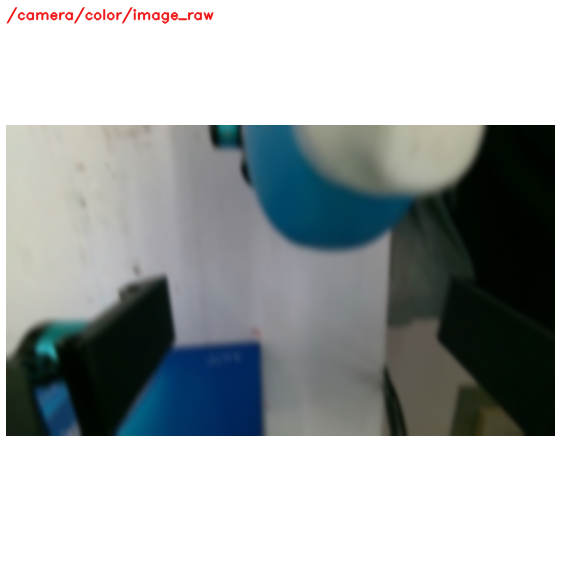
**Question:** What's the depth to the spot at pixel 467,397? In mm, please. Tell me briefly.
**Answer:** About 1292 mm from the camera.

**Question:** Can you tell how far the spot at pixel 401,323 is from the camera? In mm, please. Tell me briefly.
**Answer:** I'd say 414 mm.

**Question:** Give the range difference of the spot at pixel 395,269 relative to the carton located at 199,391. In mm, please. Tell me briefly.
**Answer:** 143 mm more distance.

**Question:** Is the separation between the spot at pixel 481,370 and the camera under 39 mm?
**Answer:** no

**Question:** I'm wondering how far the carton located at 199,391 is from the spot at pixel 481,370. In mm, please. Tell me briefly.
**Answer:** They're about 205 mm apart.

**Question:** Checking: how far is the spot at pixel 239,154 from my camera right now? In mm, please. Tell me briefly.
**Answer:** It's about 256 mm away.

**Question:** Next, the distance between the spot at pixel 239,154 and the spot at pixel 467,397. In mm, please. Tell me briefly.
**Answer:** roughly 1524 mm

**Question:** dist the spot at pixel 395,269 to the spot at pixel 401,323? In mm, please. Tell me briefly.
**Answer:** Somewhere around 93 mm.

